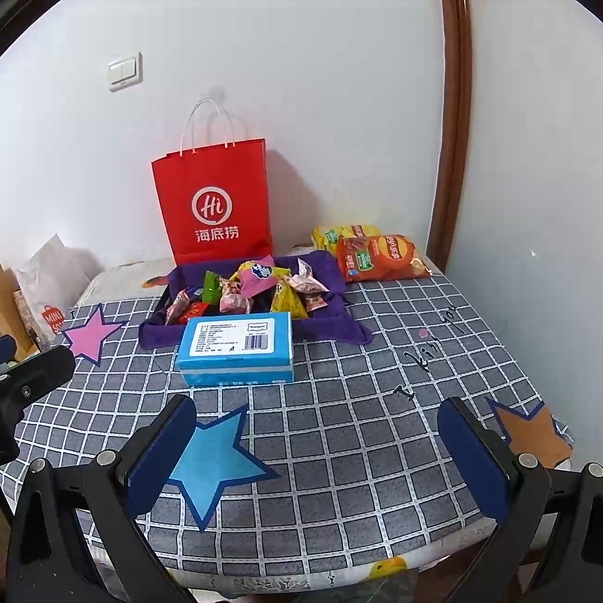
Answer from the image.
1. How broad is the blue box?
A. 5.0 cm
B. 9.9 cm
B.
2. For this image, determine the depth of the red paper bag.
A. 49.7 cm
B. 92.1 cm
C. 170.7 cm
A.
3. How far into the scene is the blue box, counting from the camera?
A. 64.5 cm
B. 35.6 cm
B.
